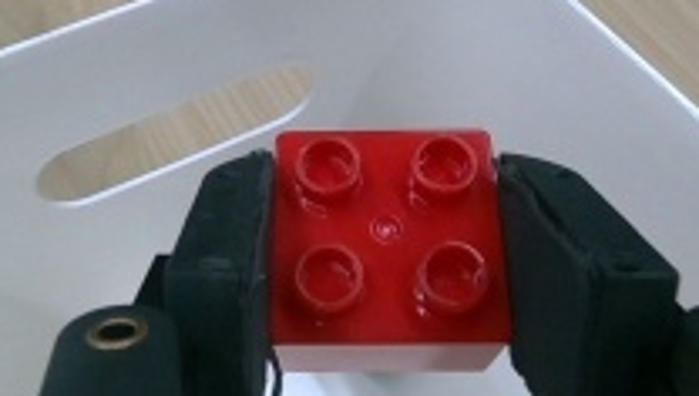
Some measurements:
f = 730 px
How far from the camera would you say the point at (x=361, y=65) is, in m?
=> 0.214 metres
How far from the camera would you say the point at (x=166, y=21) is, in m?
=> 0.169 metres
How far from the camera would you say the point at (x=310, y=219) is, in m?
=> 0.108 metres
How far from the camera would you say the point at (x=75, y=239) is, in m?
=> 0.212 metres
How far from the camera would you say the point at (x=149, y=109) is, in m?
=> 0.187 metres
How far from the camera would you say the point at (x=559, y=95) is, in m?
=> 0.184 metres
